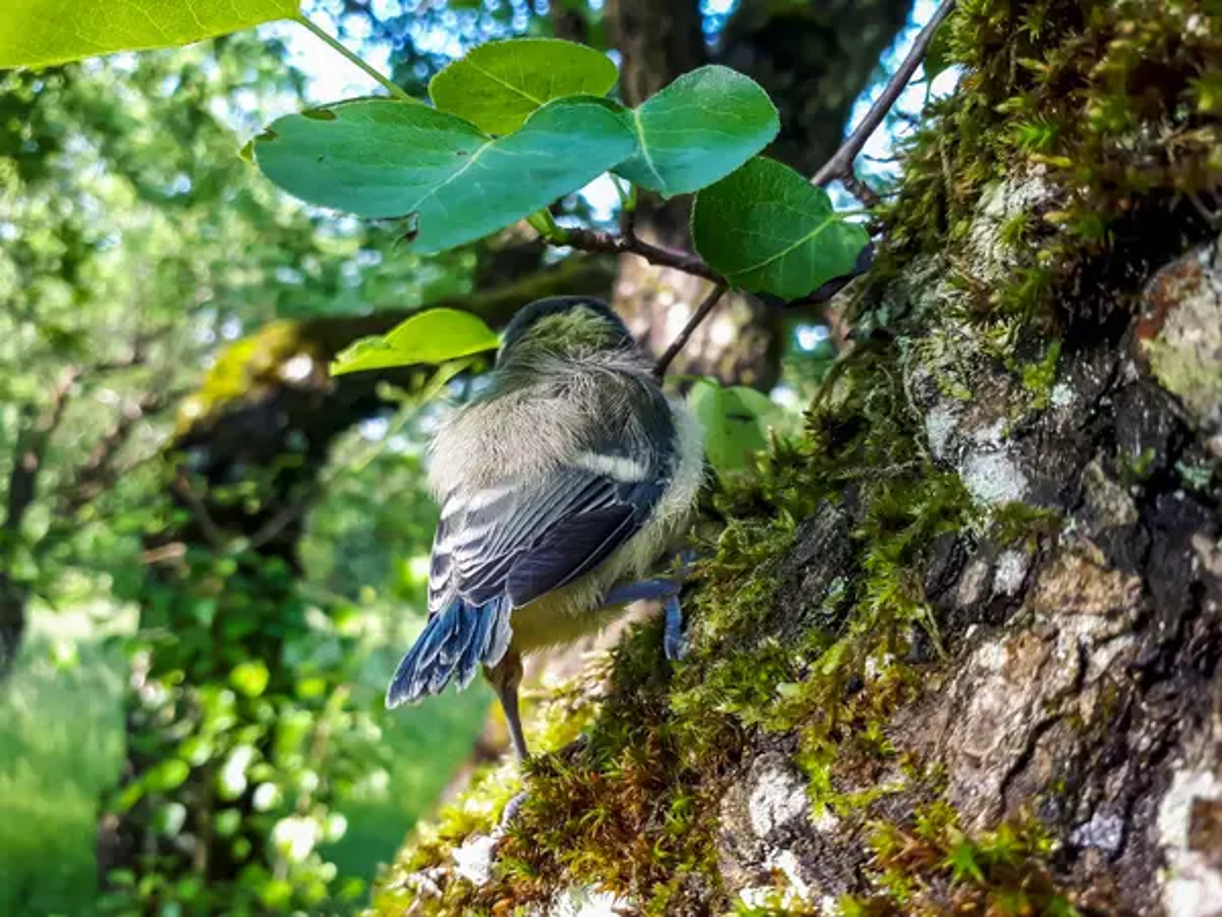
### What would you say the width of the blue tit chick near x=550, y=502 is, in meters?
about 0.054 meters

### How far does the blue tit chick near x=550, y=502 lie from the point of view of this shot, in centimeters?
about 30.5 centimeters

